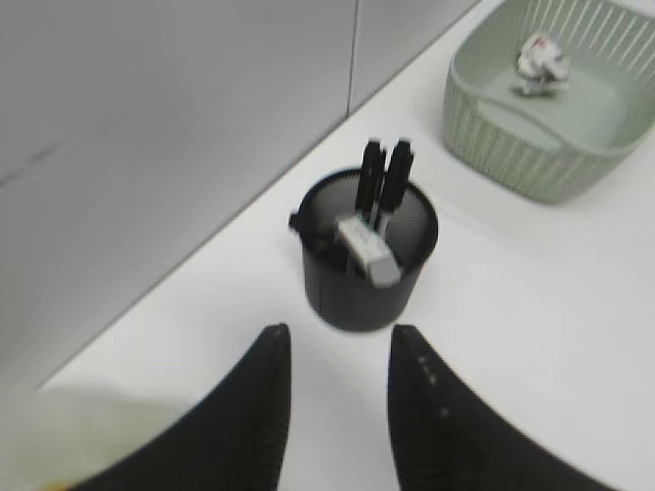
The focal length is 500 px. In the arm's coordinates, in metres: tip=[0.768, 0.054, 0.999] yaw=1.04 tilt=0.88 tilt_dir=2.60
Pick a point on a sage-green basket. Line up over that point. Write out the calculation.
Sage-green basket: pixel (547, 161)
Where the gripper would land: (323, 463)
Error right in the image ~ 0.156 m
Error up in the image ~ 0.195 m
Image right, in the arm's axes = (cos(yaw), sin(yaw)) = (cos(1.04), sin(1.04)) = (0.506, 0.862)
Image up, in the arm's axes = (-sin(yaw), cos(yaw)) = (-0.862, 0.506)
Move = error right * image right + error up * image up = 0.156 * (0.506, 0.862) + 0.195 * (-0.862, 0.506) = (-0.089, 0.233) m
Goal = tip + move = (0.768, 0.054) + (-0.089, 0.233) = (0.679, 0.287) m
Length of the move = sqrt((-0.089)**2 + 0.233**2) = 0.249 m
Lined up to begin with (within 0.02 m)? 0.249 >= 0.02, so no
